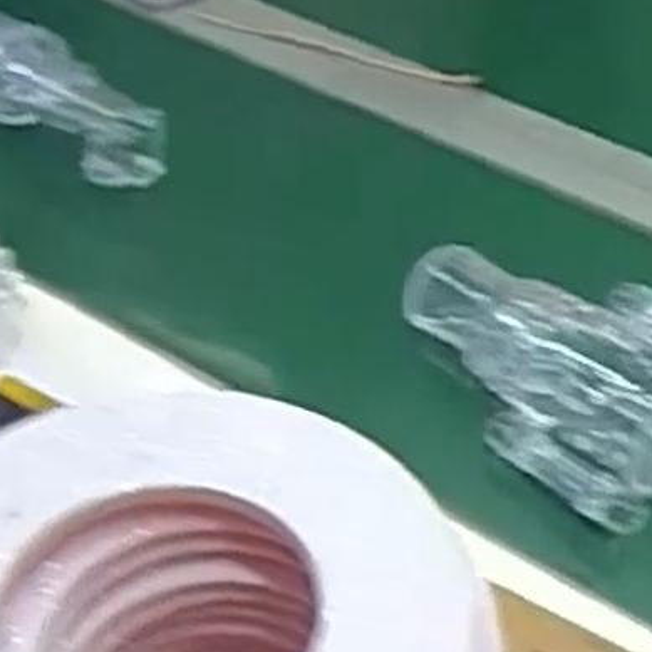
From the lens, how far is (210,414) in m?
0.478

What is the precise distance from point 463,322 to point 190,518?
31.4 centimetres

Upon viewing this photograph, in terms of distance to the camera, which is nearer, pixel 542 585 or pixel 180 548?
pixel 180 548

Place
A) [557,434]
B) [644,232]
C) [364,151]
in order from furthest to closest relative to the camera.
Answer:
[364,151]
[644,232]
[557,434]

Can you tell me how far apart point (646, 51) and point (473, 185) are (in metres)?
0.431

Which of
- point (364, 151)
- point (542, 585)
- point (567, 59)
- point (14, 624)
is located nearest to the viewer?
point (14, 624)

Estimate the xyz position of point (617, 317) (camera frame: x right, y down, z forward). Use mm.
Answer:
(161, -5, 697)

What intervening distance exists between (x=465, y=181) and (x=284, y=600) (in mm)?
529

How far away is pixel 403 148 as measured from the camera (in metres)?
0.965

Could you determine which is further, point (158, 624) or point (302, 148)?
point (302, 148)

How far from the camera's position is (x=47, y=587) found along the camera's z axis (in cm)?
44.6

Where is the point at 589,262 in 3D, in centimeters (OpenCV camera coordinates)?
(18.7, -4.5, 89.8)

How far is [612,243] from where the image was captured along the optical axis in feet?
2.895

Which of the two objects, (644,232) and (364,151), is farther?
(364,151)

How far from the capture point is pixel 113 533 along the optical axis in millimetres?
451

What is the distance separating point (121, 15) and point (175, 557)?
2.302ft

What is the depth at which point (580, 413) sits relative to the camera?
700mm

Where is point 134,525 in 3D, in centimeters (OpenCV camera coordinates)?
(-6.6, 6.9, 45.3)

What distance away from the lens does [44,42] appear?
2.997 feet

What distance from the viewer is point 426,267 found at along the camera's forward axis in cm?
75.8

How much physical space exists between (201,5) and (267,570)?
696 millimetres

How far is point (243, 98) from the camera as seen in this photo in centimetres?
101.9

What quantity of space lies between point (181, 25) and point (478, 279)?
1.429 ft
